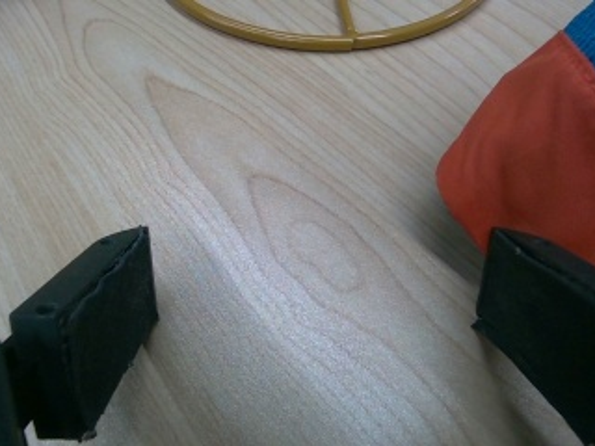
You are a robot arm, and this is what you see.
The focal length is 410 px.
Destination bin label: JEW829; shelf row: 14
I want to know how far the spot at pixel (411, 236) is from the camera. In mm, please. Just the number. 111
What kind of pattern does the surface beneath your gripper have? Wood grain
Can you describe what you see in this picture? Two dark gripper fingers are over a pale wood-grain surface, with part of a mustard-gold curved frame at the top and a red and blue item at the right.
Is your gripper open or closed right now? My gripper is open.
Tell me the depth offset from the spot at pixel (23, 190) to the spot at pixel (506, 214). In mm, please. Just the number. -23
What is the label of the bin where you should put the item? JEW829
